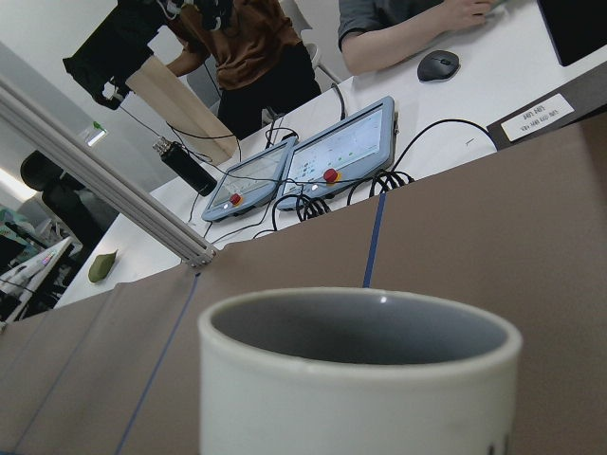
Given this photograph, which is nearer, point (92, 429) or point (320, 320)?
point (320, 320)

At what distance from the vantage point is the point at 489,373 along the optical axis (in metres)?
0.09

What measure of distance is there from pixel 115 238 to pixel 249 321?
1832 millimetres

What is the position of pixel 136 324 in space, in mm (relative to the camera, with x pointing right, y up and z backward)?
(-341, -200, -888)

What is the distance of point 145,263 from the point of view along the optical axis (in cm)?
139.5

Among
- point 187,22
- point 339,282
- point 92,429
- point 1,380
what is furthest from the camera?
point 187,22

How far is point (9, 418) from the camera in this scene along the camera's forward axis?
101.3cm

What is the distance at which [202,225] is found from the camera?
4.222ft

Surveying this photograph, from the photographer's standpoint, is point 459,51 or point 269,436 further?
point 459,51

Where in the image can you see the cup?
[360, 379]

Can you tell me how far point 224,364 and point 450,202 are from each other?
0.48m

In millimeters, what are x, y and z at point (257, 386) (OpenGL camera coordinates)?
(-10, -33, -90)

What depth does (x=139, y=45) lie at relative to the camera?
125.3cm

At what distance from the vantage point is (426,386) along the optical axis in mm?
83

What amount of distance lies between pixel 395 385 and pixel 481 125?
0.76 meters

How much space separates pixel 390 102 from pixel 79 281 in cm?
141.5

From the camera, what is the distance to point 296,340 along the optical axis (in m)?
0.15

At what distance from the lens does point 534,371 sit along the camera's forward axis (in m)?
0.35
